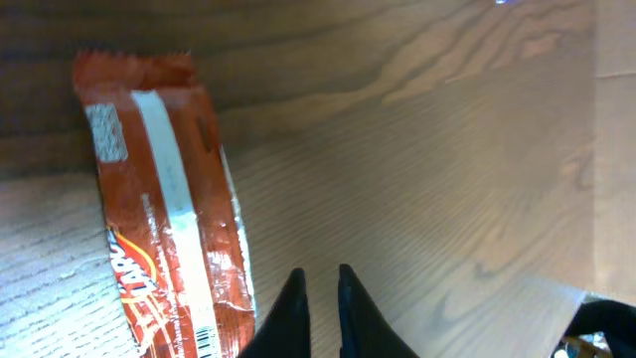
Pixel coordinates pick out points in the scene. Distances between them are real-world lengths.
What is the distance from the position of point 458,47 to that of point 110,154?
0.894 feet

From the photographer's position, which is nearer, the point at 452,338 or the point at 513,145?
the point at 452,338

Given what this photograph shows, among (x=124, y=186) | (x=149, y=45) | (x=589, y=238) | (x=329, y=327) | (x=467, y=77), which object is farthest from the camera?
(x=589, y=238)

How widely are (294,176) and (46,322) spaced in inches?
4.82

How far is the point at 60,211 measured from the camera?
12.0 cm

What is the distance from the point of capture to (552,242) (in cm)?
44.8

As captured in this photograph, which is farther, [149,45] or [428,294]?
[428,294]

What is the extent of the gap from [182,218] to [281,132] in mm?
75

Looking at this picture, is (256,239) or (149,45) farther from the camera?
(256,239)

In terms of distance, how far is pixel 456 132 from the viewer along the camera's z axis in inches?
11.02

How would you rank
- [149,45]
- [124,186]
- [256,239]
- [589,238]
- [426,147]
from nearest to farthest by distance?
1. [124,186]
2. [149,45]
3. [256,239]
4. [426,147]
5. [589,238]

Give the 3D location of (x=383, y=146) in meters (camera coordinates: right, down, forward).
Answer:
(0.047, -0.022, 0.224)

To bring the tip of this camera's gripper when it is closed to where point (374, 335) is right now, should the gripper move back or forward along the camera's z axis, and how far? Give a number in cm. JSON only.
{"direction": "back", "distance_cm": 3.6}

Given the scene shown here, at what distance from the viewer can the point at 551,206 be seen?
434 millimetres

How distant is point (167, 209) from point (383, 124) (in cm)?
15.4

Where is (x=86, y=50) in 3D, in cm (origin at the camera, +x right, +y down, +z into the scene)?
(-8.7, -4.9, 12.2)

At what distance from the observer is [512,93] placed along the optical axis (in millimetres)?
339

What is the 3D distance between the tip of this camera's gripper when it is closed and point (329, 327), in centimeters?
12.9

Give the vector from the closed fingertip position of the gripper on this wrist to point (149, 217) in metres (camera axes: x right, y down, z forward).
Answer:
(-0.059, -0.021, 0.020)

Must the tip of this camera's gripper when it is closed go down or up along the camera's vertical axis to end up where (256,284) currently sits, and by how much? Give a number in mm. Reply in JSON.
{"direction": "down", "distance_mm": 23}

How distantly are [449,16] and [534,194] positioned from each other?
0.259 meters

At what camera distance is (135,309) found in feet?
0.406

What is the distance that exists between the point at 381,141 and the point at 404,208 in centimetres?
5.7

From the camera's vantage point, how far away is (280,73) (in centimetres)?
17.2

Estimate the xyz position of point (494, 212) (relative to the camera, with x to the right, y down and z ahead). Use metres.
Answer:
(0.187, 0.036, 0.335)

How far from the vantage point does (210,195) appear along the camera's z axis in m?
0.123

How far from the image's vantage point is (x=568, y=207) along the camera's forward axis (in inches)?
18.94
